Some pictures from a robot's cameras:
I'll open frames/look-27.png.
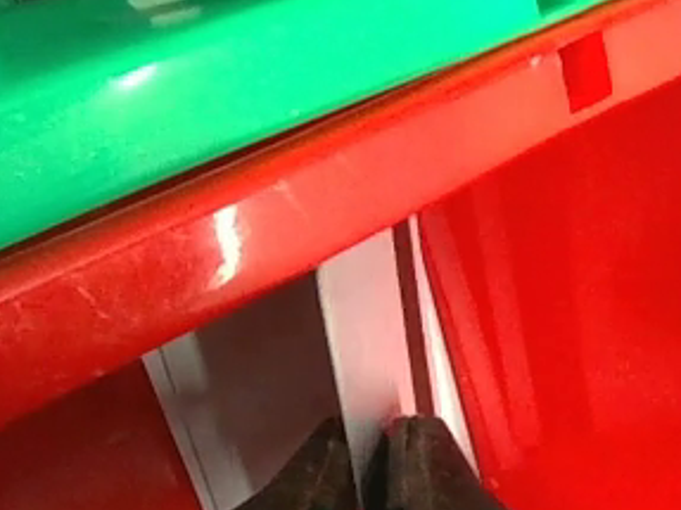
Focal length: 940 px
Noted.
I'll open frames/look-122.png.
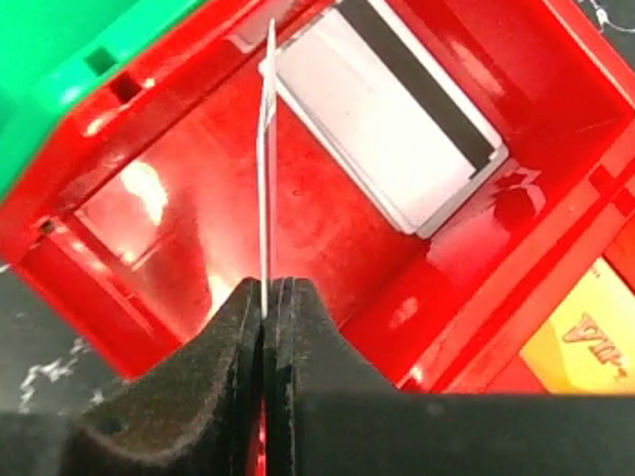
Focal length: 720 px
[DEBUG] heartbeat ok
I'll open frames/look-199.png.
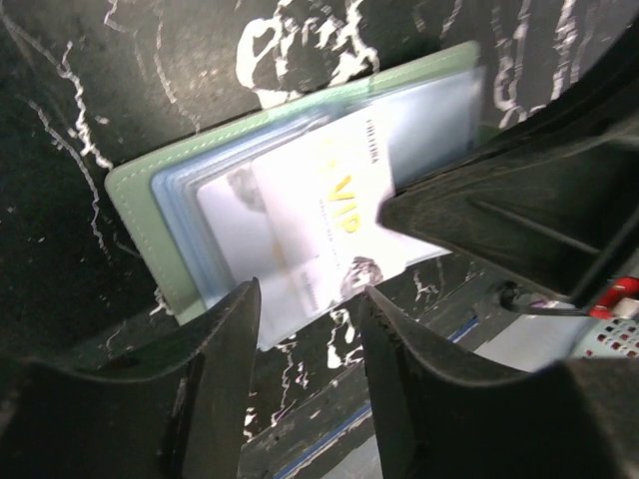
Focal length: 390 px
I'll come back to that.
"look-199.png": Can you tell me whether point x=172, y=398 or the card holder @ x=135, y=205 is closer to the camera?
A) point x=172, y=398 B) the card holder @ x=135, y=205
A) point x=172, y=398
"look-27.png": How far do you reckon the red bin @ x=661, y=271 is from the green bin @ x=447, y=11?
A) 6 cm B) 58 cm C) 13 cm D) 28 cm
A) 6 cm
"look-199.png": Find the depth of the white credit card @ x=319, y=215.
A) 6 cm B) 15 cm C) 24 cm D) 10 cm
B) 15 cm
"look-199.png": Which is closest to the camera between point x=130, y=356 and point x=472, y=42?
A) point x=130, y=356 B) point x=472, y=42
A) point x=130, y=356
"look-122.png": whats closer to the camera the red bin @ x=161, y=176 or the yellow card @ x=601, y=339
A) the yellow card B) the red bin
B) the red bin
